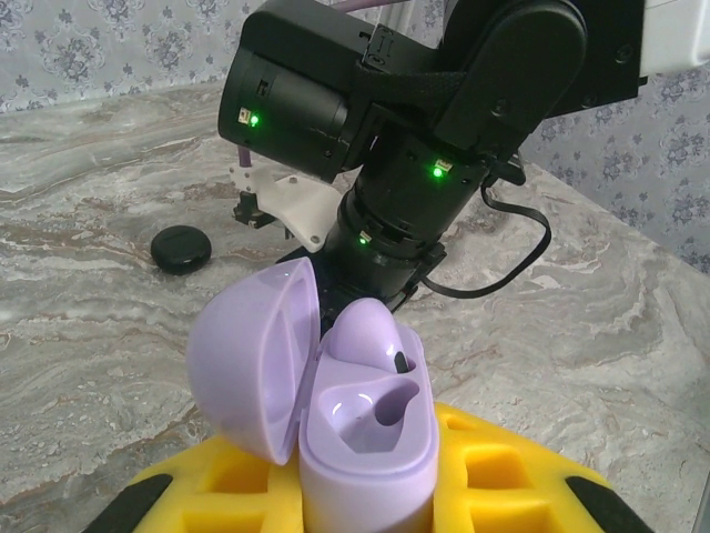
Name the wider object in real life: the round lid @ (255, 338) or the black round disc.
black round disc
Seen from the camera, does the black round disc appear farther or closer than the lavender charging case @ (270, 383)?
farther
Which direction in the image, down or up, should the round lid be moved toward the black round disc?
up
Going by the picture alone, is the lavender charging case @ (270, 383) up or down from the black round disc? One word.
down
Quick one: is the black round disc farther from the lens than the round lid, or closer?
farther
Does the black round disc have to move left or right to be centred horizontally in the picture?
right
